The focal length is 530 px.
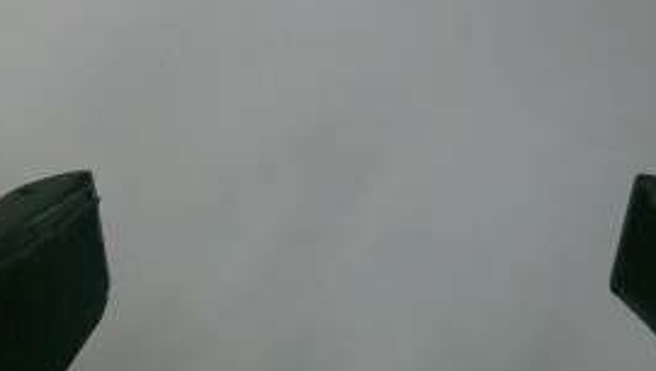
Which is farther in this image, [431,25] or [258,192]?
[431,25]

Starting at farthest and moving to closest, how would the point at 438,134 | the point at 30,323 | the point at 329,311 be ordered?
the point at 438,134 > the point at 329,311 > the point at 30,323

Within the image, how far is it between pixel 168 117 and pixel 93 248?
17.0 cm

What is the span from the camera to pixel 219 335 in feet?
0.69

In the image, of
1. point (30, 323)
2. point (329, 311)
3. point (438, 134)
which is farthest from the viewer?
point (438, 134)

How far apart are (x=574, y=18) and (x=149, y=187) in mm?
229

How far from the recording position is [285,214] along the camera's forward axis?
0.23 m

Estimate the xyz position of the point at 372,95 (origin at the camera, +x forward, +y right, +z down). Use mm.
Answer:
(255, 21, -43)

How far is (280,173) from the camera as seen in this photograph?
0.783ft

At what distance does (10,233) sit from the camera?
70 mm

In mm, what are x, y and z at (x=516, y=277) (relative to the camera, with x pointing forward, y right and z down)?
(223, 80, 39)

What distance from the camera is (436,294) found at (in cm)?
21.9

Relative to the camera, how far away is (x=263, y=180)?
23.7cm

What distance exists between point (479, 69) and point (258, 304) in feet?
0.51

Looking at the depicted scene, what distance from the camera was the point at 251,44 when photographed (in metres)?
0.27

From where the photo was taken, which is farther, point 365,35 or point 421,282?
point 365,35

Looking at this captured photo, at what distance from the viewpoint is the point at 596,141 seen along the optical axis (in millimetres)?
248

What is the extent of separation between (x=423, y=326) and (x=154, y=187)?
0.13 meters

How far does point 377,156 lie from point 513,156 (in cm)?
6.3

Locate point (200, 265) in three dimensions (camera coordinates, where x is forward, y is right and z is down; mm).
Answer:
(222, -54, 34)

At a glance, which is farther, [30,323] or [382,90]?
[382,90]

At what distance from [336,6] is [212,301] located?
0.16 meters

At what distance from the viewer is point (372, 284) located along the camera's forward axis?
0.22 meters
